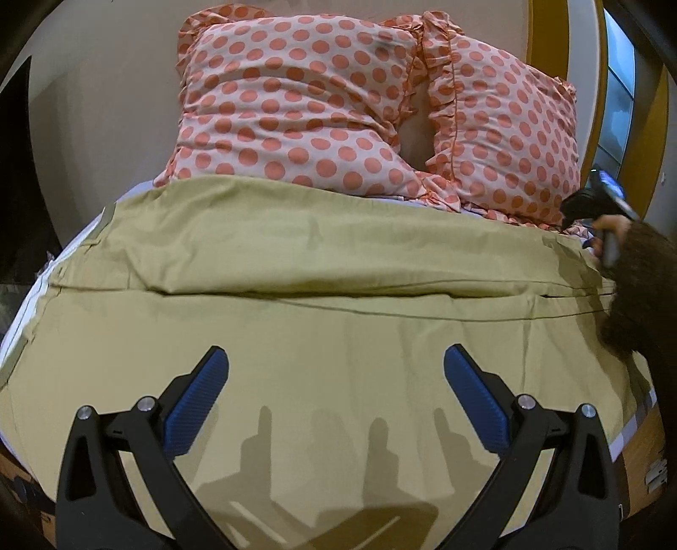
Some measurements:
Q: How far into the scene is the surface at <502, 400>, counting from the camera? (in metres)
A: approx. 0.065 metres
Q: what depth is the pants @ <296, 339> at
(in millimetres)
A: approx. 184 millimetres
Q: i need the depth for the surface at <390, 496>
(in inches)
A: approx. 4.1 inches
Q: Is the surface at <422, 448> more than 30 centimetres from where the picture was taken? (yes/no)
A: no
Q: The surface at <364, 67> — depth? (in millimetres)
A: approx. 336 millimetres
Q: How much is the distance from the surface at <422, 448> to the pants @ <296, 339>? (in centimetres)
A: approx. 11.5 centimetres
